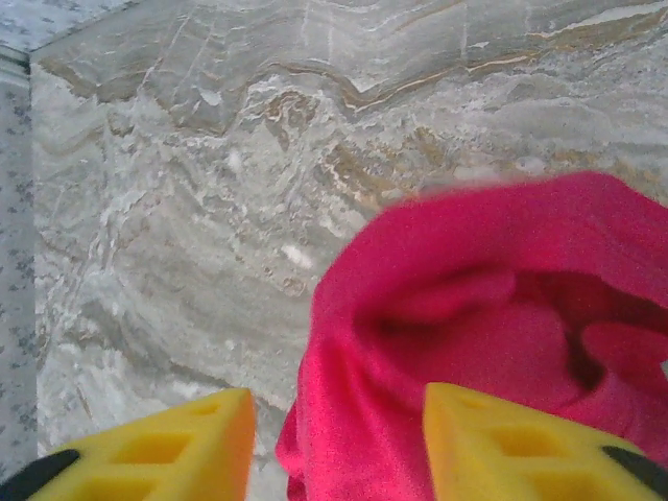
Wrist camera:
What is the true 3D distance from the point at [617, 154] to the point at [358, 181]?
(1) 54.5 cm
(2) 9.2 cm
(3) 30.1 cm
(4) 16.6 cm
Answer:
4
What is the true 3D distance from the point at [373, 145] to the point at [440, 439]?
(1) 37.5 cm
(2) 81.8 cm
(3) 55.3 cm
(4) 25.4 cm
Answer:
4
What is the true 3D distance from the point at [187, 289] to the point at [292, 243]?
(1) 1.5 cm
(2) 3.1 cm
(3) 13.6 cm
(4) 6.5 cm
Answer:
3
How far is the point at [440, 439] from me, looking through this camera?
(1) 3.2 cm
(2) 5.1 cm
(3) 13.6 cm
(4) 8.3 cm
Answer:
4
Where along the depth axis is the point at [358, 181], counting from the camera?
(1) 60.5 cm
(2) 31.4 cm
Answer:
2
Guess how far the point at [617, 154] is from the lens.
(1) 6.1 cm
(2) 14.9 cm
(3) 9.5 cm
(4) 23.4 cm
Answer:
4
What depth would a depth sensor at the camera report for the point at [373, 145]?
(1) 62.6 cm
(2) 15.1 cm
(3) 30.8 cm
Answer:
3
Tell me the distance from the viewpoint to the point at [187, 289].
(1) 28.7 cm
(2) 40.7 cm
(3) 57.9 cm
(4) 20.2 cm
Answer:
2
